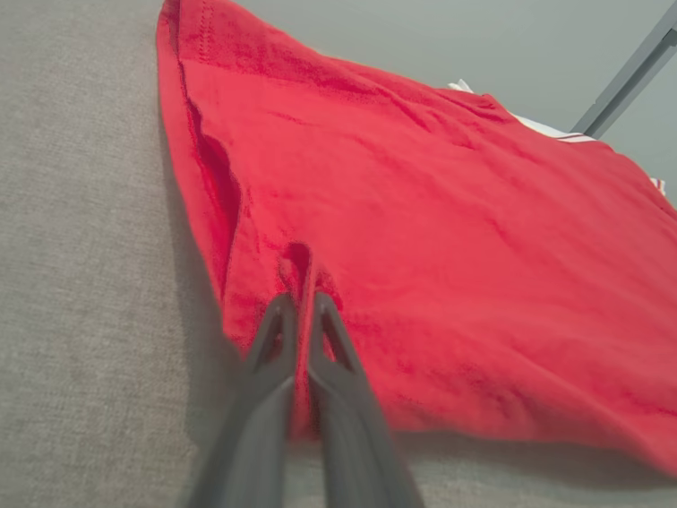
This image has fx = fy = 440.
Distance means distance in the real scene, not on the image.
The spot at (103, 203) is how far from the spot at (375, 202)?
0.117 meters.
Tell me the depth offset from the spot at (45, 231) to the spot at (375, 202).
0.071 meters.
distance from camera to the spot at (120, 421)?
0.114 meters.
which one closer to camera, the spot at (86, 276) or the spot at (103, 203)?
The spot at (86, 276).
How far does the spot at (95, 346) lie from the point of view of this shot?
0.123 meters.
Say the depth of the spot at (382, 340).
0.147 meters.
